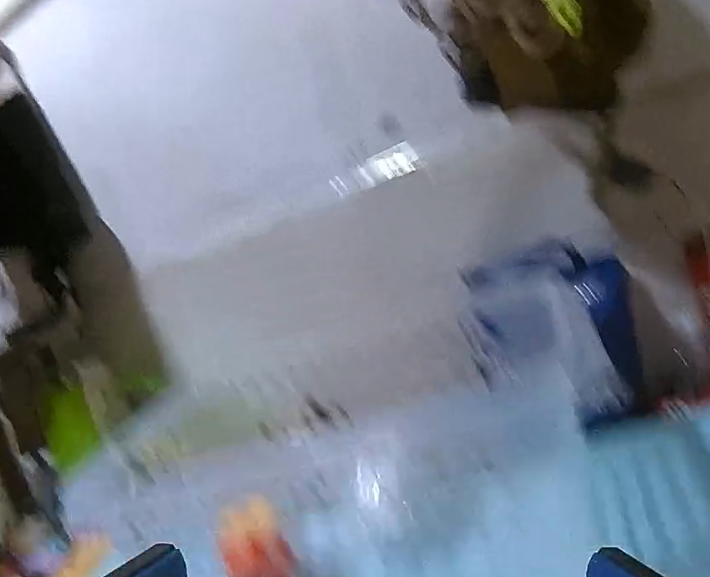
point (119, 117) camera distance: 120.0cm.
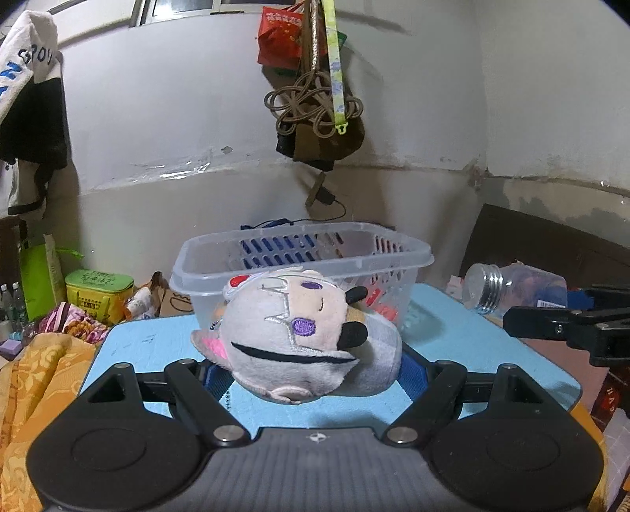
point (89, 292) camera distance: 80.6cm.
